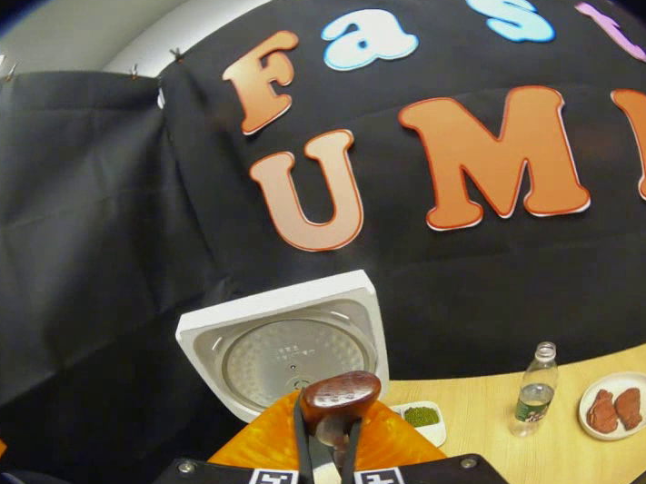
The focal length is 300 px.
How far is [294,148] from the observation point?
70.2 centimetres

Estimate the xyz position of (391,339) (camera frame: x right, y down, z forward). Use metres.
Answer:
(0.178, 0.285, 0.706)

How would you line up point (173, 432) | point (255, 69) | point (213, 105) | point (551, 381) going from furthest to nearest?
point (213, 105) > point (255, 69) > point (173, 432) > point (551, 381)

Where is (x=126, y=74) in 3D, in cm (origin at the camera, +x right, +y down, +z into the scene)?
(-75.2, -75.9, 75.0)

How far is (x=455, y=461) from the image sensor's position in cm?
5.8

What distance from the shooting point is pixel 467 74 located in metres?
0.471

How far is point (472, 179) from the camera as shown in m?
0.530

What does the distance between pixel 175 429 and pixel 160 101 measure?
4.180ft

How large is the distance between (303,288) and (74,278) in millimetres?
586

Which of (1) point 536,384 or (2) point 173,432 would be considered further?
(2) point 173,432

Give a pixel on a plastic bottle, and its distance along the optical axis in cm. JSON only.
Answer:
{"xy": [534, 391], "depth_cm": 29.8}

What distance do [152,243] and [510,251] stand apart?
2.951ft

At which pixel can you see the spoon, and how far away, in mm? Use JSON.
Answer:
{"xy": [339, 396], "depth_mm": 103}

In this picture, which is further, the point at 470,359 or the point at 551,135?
the point at 470,359

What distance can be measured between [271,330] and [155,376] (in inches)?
21.88

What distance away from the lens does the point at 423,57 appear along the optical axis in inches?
19.75

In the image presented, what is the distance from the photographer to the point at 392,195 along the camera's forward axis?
24.45 inches

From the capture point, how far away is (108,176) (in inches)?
25.56

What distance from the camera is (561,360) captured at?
0.490 metres

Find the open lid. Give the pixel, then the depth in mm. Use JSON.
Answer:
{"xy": [284, 349], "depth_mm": 309}
